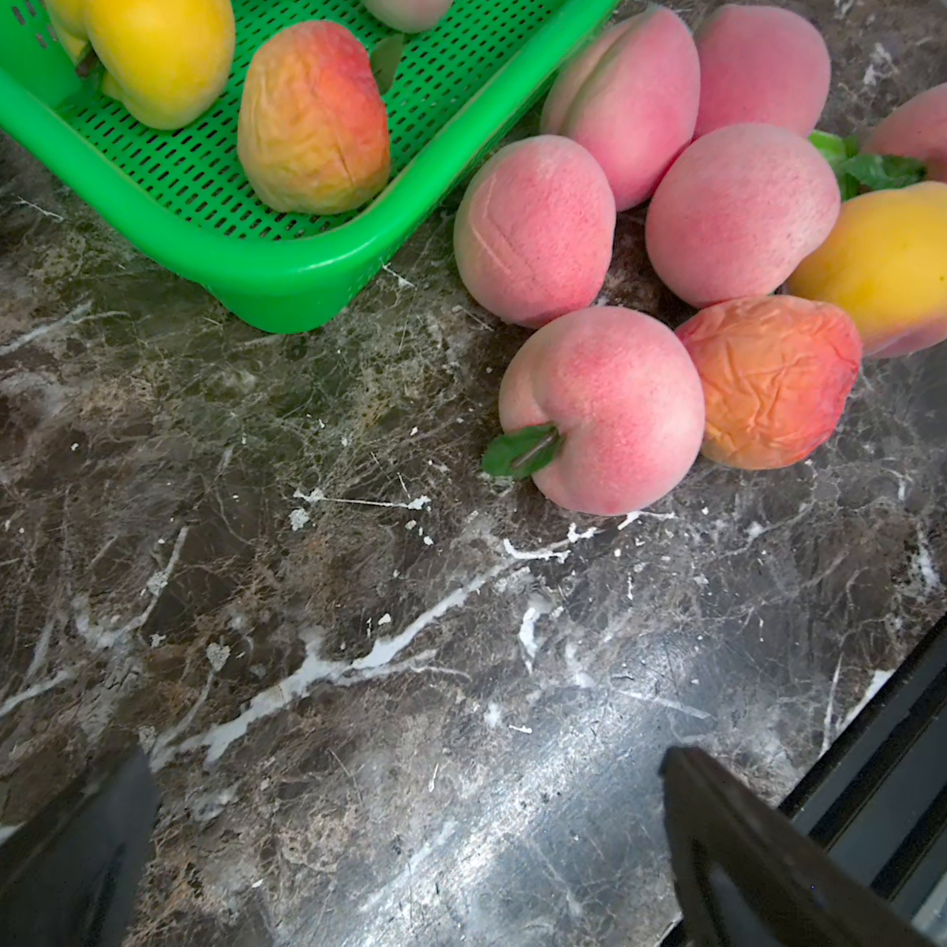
- gripper line-up move for the glossy green perforated basket at pixel column 285, row 267: Left 4 centimeters, then up 7 centimeters
- the pink fuzzy peach at pixel column 537, row 205 left-right offset relative to the gripper: Right 6 centimeters
- end effector lateral offset to the orange-red peach at pixel column 774, row 349: Right 15 centimeters
- the orange-red peach at pixel column 774, row 349 above/below tool axis (wrist cam): Up 3 centimeters
